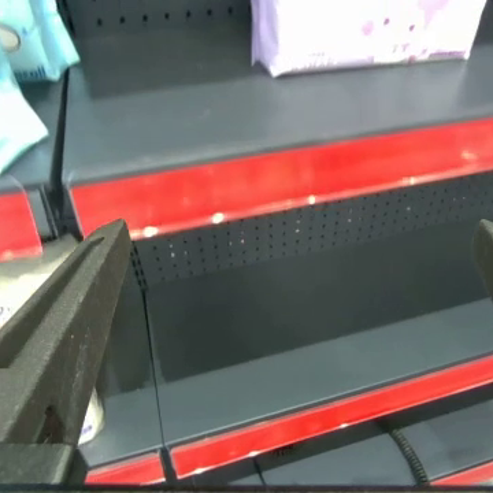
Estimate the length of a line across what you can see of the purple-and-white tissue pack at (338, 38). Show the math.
True size ≈ 20.9 cm
Endpoints: (252, 38), (473, 38)
Apparent size = 473 - 252 = 221 px
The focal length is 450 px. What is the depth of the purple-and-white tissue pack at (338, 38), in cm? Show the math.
Depth = focal length * true size / apparent size = 450 * 20.9 / 221 = 42.6 cm
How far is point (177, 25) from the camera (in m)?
0.520
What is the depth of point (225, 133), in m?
0.330
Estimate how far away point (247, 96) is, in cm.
38.0
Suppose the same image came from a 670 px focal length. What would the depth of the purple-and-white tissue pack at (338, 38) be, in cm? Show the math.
Depth = focal length * true size / apparent size = 670 * 20.9 / 221 = 63.4 cm
